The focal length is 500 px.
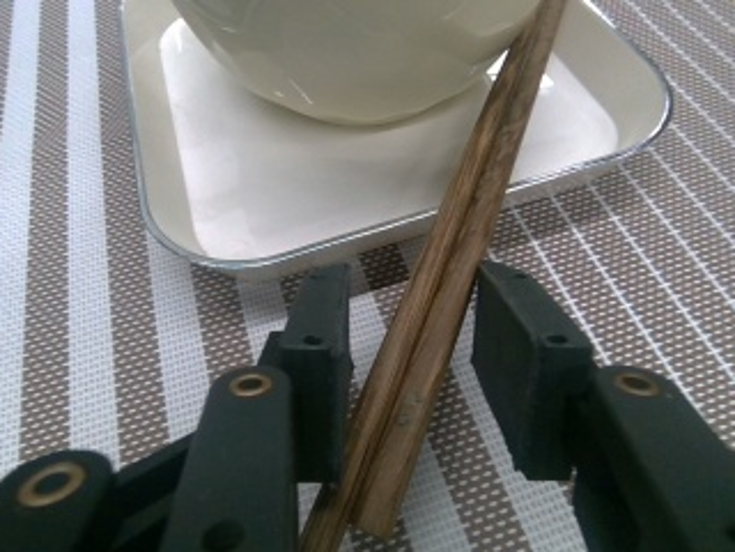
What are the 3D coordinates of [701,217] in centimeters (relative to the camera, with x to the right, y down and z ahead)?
(9.9, -1.7, 14.7)

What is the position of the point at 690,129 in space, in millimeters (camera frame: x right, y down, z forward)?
(107, -49, 165)

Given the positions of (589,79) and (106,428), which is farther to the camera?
(589,79)

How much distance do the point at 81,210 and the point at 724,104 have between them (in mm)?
217

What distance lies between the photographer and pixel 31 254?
148mm

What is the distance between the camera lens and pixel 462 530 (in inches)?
4.23

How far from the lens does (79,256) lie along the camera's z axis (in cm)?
14.7

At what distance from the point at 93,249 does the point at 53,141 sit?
54mm

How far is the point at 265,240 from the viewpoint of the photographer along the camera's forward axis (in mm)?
144

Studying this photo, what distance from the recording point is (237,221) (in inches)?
5.81

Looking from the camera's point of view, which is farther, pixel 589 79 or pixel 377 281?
pixel 589 79

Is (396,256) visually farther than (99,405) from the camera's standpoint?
Yes

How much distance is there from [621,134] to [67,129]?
18.9 cm

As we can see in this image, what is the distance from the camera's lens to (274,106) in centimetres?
17.3

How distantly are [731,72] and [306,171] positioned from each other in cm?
15.7

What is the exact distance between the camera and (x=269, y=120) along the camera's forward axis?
16.9 centimetres

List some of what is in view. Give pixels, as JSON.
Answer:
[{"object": "white bowl", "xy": [359, 58]}]

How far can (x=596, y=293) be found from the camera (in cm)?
13.5
